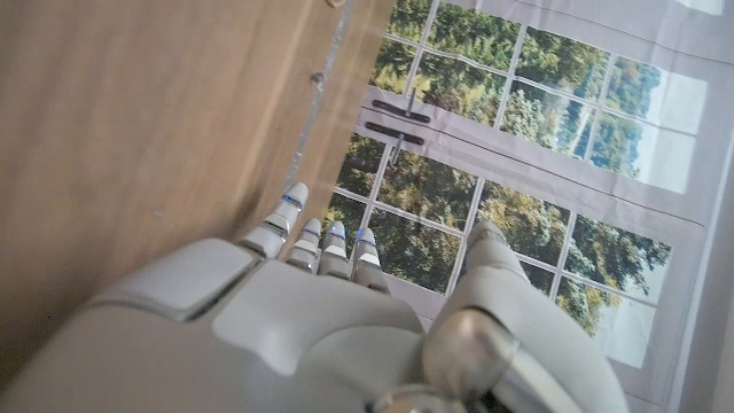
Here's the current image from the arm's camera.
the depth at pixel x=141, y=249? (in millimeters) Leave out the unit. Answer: 111
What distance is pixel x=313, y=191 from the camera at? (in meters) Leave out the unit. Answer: 0.369
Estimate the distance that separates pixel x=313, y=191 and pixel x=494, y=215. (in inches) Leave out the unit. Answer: 14.5
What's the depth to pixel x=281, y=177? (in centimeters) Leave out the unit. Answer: 23.7
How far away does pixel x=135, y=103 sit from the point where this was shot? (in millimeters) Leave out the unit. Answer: 90
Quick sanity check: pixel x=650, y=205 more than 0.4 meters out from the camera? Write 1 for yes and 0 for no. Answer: 1
